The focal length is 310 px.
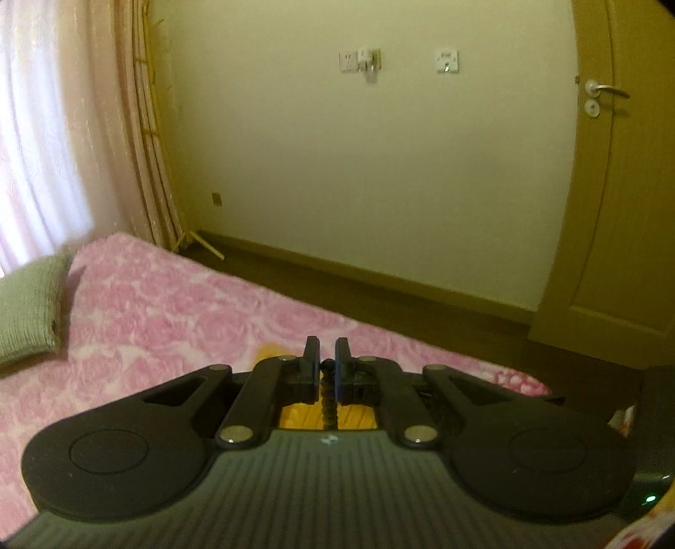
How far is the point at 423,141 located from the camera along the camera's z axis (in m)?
1.07

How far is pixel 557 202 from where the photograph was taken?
89.9 centimetres

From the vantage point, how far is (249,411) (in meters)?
0.07

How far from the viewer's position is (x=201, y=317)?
57.0 cm

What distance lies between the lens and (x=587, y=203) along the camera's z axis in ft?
2.44

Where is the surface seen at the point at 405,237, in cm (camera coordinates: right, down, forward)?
(32.7, -12.6, 133.0)

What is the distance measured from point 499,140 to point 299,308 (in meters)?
0.90

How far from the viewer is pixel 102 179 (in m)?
1.33

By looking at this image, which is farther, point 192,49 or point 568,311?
point 192,49

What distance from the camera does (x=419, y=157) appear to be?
3.663 ft

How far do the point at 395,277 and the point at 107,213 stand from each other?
5.178 ft

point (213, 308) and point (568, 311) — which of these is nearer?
point (213, 308)

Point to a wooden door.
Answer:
(611, 210)

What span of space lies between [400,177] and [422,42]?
0.55m

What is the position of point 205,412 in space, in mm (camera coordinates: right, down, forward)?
(-31, 37, 70)

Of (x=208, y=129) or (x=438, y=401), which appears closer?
(x=438, y=401)

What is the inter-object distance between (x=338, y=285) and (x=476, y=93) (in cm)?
109.4

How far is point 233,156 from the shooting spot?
1.59m
